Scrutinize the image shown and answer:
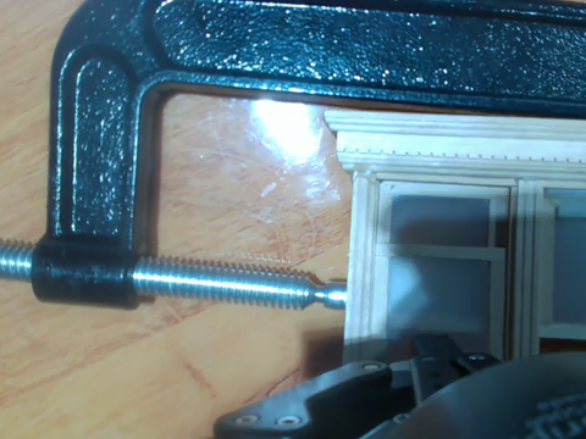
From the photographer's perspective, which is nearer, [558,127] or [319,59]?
[558,127]

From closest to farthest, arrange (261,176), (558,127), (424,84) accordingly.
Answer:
(558,127), (424,84), (261,176)

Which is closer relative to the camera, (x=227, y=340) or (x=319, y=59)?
(x=319, y=59)

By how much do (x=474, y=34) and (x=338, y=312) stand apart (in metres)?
0.127

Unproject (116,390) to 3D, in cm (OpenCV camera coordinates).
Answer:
(-7.7, 7.6, 25.1)

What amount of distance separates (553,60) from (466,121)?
48 millimetres

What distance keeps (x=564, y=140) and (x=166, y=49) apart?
157 mm

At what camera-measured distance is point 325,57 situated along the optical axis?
218mm

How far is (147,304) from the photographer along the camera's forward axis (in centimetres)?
24.7

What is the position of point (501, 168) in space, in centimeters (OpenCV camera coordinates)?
(7.9, -1.9, 20.4)

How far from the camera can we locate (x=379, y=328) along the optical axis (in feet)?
0.703

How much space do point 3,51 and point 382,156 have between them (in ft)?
0.538

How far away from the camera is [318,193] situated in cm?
23.6

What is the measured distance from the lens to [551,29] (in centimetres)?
20.9

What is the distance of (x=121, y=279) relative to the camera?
0.221 metres

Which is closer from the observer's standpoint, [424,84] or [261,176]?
[424,84]

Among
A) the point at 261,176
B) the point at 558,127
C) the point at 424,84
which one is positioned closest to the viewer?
the point at 558,127

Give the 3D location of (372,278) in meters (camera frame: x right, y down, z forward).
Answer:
(0.032, 0.023, 0.216)

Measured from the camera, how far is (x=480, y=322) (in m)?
0.214

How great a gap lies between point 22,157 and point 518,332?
0.707 feet

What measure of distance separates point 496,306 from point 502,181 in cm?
4.9

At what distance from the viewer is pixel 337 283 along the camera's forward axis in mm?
225

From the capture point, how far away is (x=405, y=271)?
0.219 m
